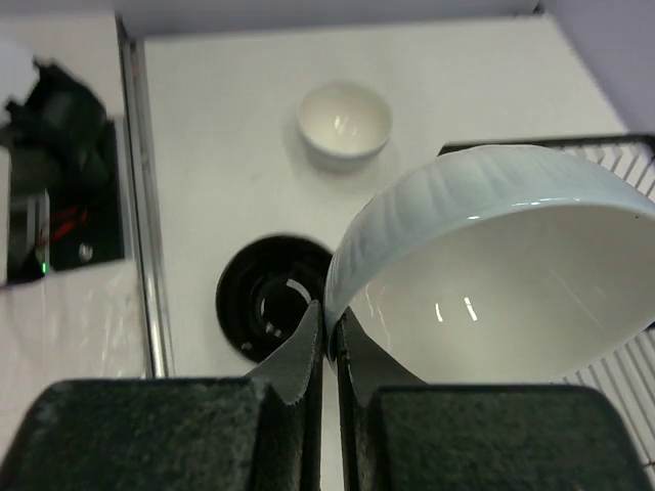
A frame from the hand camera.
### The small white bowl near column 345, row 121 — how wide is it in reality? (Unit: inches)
4.4 in.

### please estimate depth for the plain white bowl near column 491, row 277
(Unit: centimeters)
18.7 cm.

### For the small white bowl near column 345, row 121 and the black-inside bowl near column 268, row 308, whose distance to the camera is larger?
The small white bowl.

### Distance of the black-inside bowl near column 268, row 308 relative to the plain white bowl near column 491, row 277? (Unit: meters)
0.224 m.

